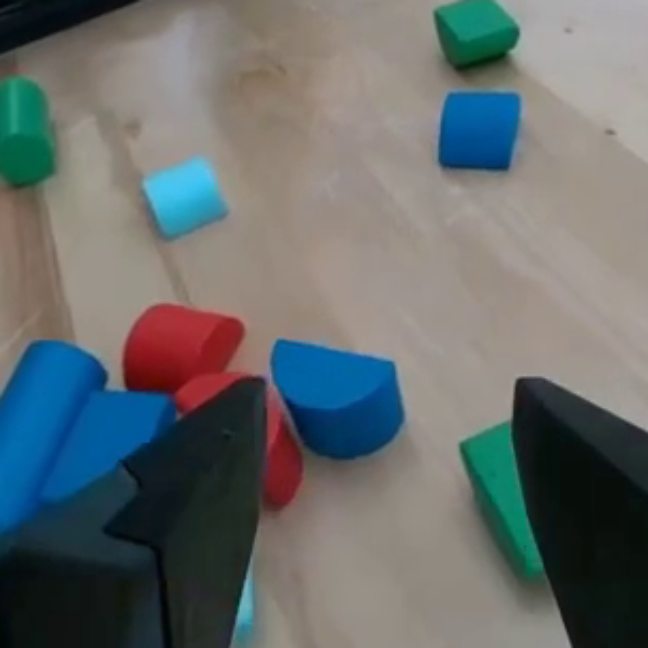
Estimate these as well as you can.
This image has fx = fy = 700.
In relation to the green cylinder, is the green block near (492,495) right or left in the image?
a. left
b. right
b.
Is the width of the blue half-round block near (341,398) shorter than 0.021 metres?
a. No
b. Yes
a.
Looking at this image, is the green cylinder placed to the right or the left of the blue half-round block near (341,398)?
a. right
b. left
b.
